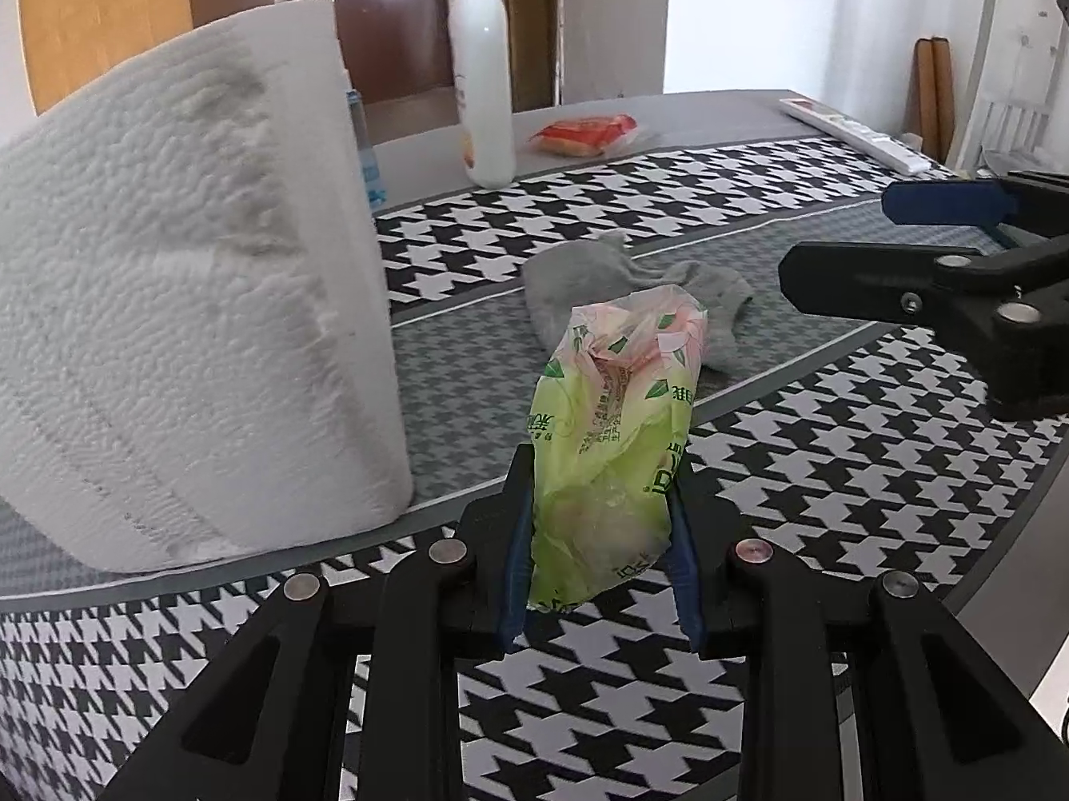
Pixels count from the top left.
1. to bring the houndstooth cloth near 835,479 to the tissue packet near 616,455, closer to camera or farther from camera?
closer
2. I'm trying to figure out the layout here. Is the tissue packet near 616,455 on the left or the right of the houndstooth cloth near 835,479 in the photo?
left
3. Is the tissue packet near 616,455 less than 8 centimetres in width? (yes/no)
yes
